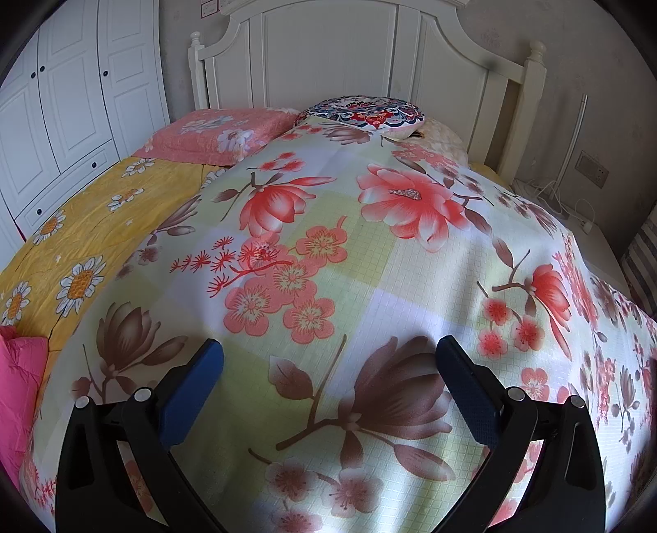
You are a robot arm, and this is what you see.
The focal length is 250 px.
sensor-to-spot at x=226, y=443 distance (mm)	75
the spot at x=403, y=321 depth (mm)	105
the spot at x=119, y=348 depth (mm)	99
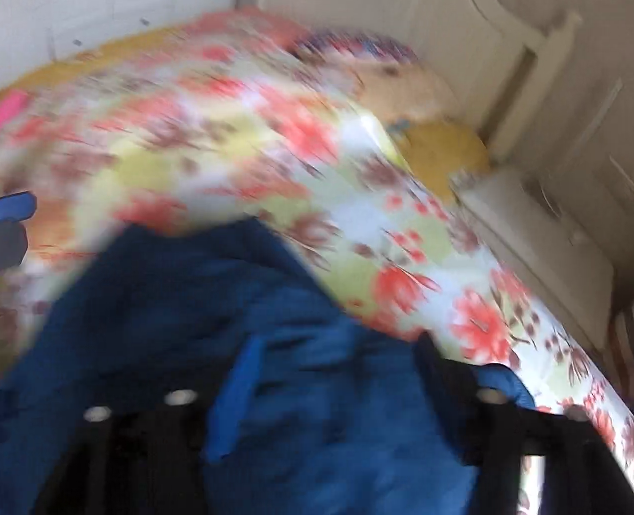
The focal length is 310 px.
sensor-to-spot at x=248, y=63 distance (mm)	376
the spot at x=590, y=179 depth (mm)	626
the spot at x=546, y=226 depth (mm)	642
